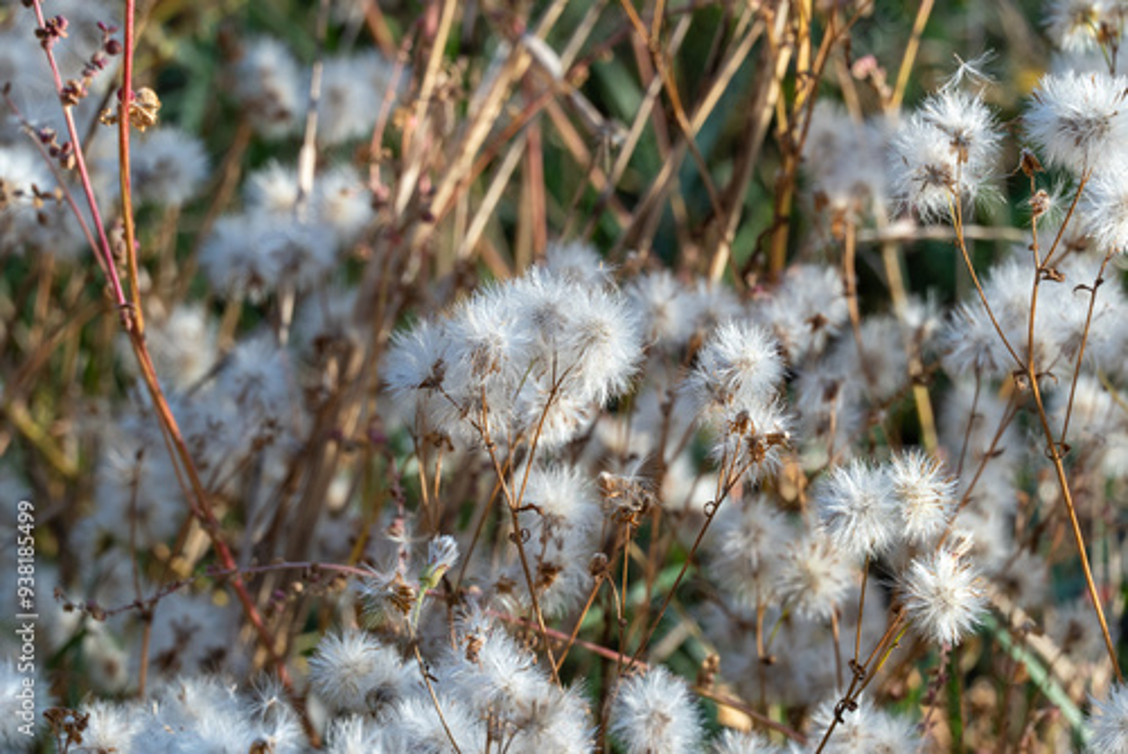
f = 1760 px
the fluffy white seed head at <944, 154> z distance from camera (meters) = 0.335
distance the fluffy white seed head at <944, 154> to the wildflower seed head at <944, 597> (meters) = 0.084
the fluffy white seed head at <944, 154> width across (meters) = 0.020
